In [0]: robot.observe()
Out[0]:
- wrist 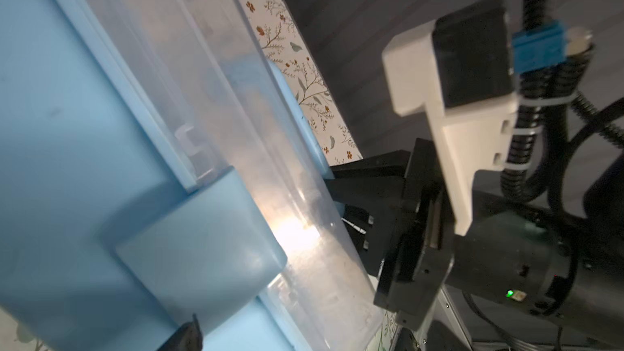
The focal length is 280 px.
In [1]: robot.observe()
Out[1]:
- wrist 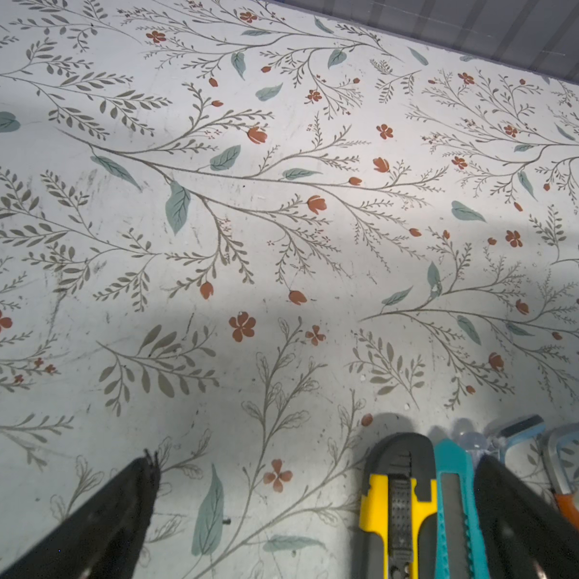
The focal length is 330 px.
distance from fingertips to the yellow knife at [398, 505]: 9.6 cm
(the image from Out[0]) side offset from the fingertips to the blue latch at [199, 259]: left by 4.0 cm
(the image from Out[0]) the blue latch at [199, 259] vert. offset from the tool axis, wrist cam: up by 1.8 cm
